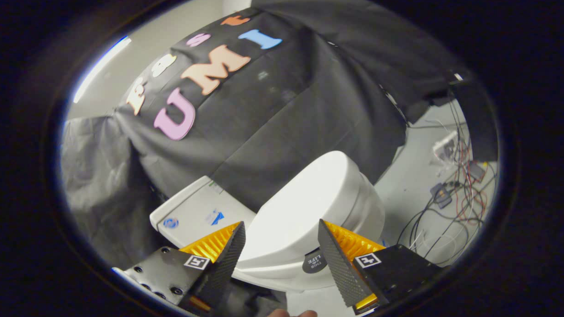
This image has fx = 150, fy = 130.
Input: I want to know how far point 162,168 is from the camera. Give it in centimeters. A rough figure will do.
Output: About 73 cm
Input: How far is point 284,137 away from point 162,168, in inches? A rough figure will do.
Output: About 31 in
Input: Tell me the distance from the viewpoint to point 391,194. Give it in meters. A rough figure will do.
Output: About 0.54 m
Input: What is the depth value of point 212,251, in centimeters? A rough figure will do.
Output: About 8 cm
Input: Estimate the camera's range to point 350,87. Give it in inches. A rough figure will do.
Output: About 28 in
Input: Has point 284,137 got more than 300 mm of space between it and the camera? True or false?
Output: True
